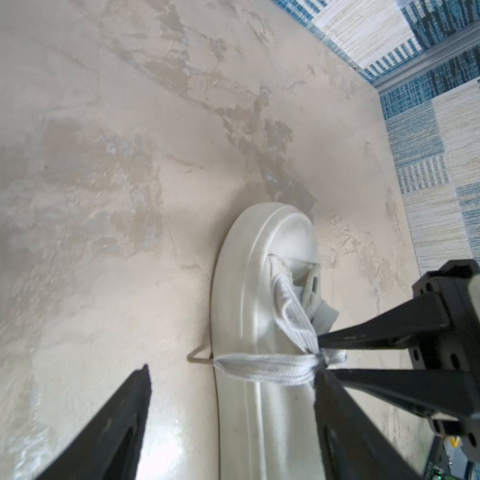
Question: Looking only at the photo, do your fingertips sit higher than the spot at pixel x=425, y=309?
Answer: nope

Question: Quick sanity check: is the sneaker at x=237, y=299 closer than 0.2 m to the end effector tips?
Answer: yep

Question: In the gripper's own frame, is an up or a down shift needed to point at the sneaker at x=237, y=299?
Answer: down

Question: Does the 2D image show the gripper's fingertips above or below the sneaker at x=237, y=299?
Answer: below

